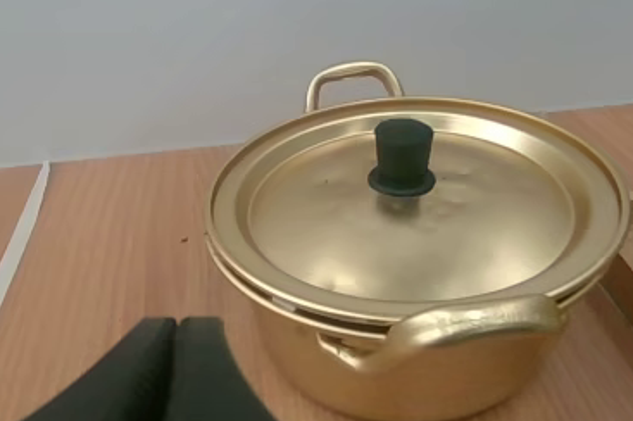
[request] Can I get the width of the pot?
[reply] 6.5 inches
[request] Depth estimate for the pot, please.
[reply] 9.9 inches
